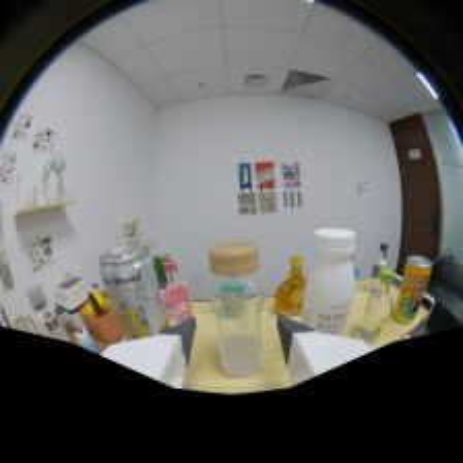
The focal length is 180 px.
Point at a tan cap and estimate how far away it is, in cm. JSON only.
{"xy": [228, 257], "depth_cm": 12.6}
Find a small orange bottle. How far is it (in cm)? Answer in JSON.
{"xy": [290, 294], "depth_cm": 24.7}
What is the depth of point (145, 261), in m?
0.141
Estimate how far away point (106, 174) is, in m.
1.039
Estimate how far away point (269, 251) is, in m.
2.008
